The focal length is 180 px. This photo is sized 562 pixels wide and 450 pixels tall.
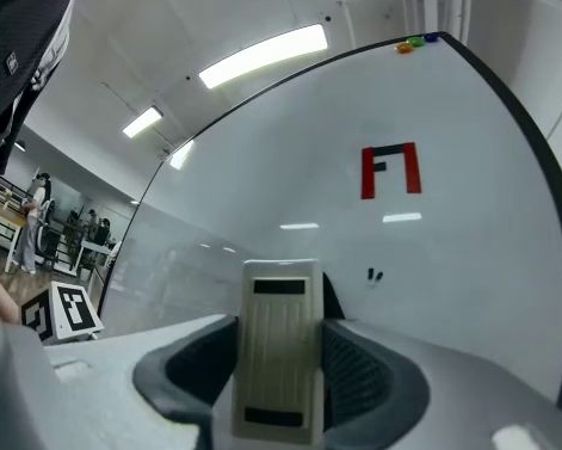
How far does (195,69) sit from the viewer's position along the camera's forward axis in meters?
2.03

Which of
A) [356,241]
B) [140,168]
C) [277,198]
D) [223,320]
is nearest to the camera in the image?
[223,320]

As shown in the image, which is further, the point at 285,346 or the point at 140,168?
the point at 140,168

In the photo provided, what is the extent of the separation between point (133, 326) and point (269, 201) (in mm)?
413

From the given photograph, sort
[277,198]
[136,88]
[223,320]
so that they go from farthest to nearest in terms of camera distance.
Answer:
1. [136,88]
2. [277,198]
3. [223,320]

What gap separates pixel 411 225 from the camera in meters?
0.11

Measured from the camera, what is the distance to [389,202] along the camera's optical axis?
0.13 m

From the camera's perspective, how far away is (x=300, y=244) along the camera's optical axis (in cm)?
15.6

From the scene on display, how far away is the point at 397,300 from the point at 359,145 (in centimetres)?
14.5

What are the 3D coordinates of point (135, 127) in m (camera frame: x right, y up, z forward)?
(-2.242, 1.522, 2.130)

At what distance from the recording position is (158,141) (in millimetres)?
3187

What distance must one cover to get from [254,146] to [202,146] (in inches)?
11.53

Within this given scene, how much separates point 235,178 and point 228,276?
15.5 cm

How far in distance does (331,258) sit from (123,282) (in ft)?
2.20

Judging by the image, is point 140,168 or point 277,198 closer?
point 277,198

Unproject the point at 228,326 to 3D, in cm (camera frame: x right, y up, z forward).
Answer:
(-2.7, -5.3, 8.4)

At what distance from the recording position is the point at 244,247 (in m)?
0.20

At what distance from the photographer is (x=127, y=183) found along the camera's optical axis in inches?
123.77

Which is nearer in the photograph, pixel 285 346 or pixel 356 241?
pixel 285 346

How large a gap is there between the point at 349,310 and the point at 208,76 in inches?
81.40

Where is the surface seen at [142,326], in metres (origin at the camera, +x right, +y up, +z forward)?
(-0.269, -0.196, 0.269)

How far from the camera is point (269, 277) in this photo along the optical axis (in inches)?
4.12

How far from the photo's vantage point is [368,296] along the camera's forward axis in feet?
0.35
